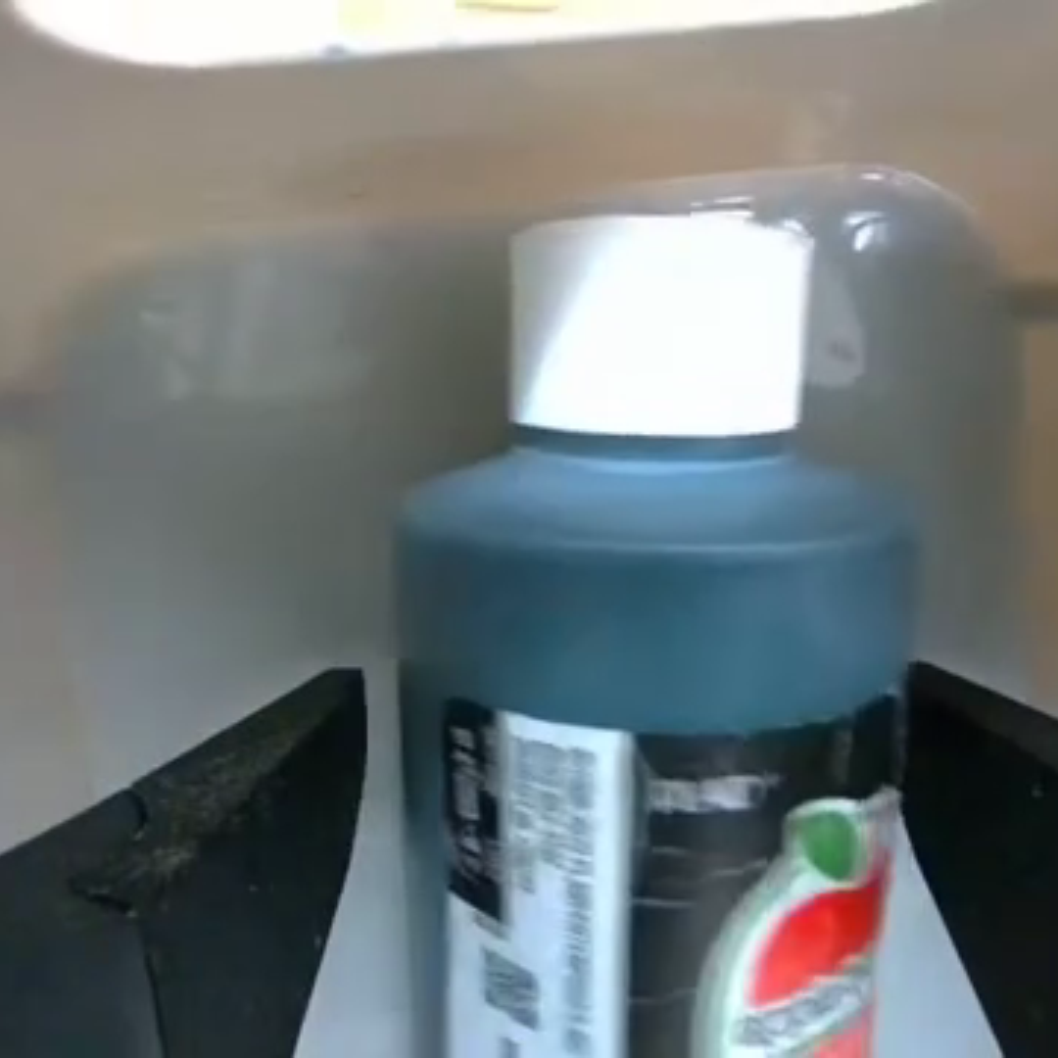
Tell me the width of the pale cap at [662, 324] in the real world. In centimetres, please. approx. 1.8 centimetres
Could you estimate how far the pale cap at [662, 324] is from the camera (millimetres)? approx. 80 millimetres
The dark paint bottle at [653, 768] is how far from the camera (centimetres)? approx. 7.6 centimetres
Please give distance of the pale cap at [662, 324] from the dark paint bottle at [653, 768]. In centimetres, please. approx. 3.6 centimetres
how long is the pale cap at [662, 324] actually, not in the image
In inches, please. approx. 1.0 inches
